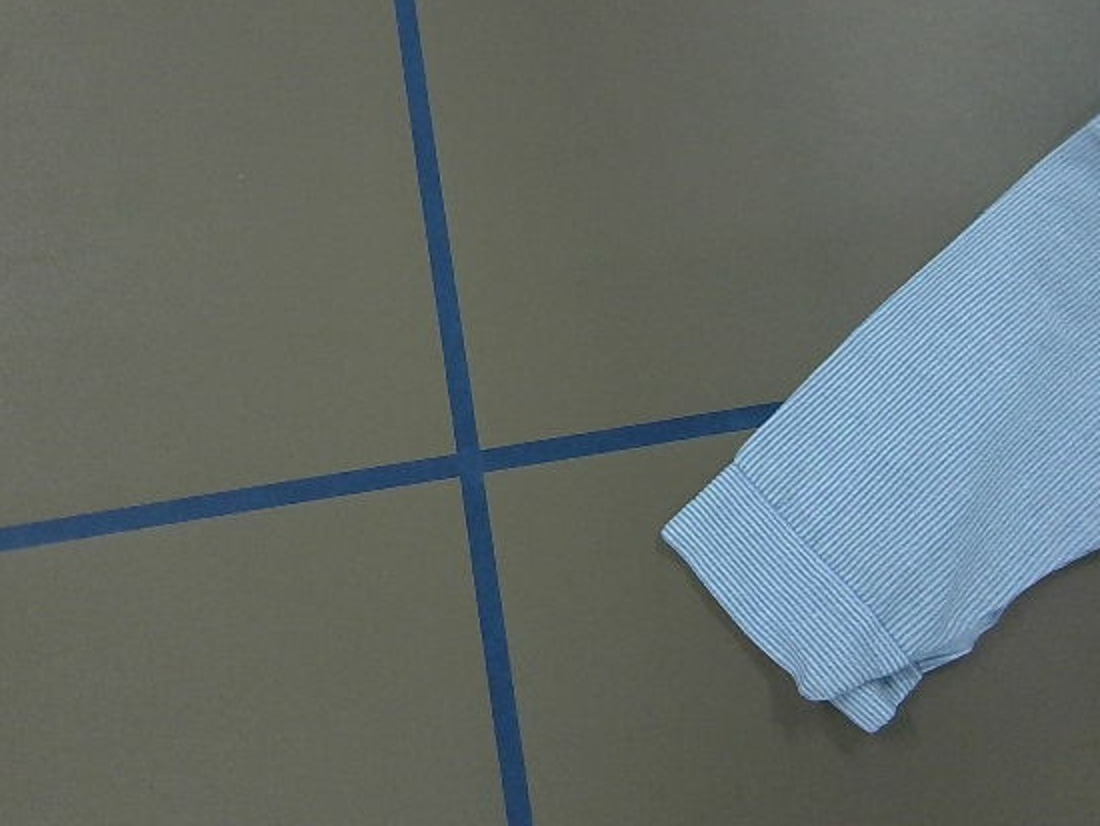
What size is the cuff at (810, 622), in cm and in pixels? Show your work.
Actual span ≈ 11.5 cm
Edge pixels: (695, 498), (893, 713)
Apparent span = √((893 − 695)² + (713 − 498)²) = 292 px
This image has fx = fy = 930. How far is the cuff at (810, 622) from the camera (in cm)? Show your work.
Depth = focal length × actual span ÷ apparent span = 930 × 11.5 ÷ 292 = 36.6 cm
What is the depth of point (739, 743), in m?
0.38
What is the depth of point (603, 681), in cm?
37.9
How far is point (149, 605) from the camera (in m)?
0.38
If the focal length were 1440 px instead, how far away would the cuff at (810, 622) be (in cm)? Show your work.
Depth = focal length × actual span ÷ apparent span = 1440 × 11.5 ÷ 292 = 56.7 cm
